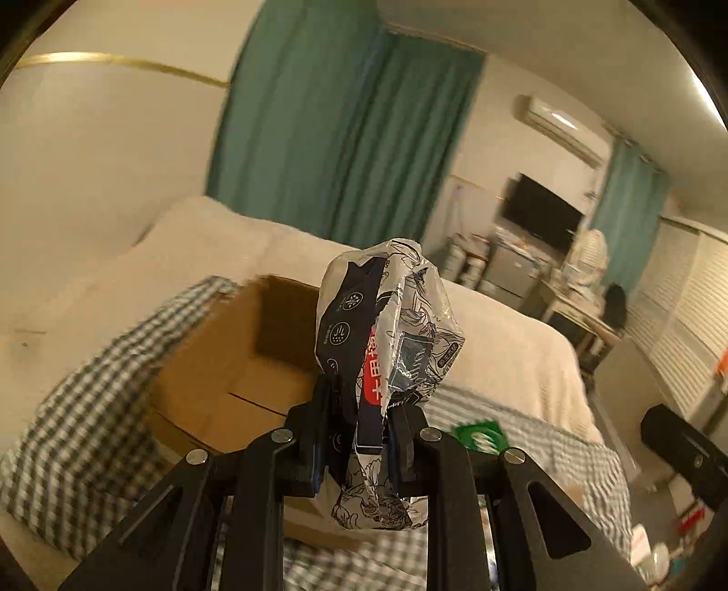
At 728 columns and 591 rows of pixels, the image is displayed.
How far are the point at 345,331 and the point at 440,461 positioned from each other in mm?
58

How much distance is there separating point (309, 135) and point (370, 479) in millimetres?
1900

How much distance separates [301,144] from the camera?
1501 mm

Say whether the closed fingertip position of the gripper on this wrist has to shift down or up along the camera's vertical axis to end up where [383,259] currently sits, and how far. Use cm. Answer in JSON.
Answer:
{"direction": "up", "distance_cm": 5.6}

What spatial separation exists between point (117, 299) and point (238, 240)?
0.356 metres

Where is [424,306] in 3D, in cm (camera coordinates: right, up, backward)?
(2.9, 0.2, -11.1)

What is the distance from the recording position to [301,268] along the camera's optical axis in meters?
0.633

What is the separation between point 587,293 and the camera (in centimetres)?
183.9

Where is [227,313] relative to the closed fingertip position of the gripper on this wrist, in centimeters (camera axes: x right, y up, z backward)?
(-14.4, 3.1, -16.7)

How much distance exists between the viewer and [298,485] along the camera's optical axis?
63 mm

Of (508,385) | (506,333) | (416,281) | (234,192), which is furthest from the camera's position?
(234,192)

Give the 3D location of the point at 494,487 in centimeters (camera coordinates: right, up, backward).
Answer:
(4.1, -5.1, -6.2)

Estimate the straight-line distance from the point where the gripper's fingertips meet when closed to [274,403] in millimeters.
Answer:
277

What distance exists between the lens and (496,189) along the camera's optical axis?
1954 mm

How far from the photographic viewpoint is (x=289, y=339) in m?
0.410

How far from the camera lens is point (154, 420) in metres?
0.160

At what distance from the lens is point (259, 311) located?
38.8 centimetres

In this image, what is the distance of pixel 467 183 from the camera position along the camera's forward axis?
2017 mm

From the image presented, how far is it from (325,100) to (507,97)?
5.111 feet

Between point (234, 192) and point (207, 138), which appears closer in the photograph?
point (207, 138)

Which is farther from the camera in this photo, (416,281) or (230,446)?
(230,446)

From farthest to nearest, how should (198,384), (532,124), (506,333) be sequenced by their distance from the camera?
(532,124) → (506,333) → (198,384)

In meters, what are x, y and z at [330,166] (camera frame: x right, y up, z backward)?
(-0.199, 1.224, -2.142)

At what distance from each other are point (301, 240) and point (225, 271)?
26.4cm

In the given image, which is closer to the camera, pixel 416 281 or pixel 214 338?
pixel 416 281

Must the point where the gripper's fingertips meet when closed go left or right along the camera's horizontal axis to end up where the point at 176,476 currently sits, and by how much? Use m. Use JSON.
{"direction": "left", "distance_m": 0.048}

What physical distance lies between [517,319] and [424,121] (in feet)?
6.668
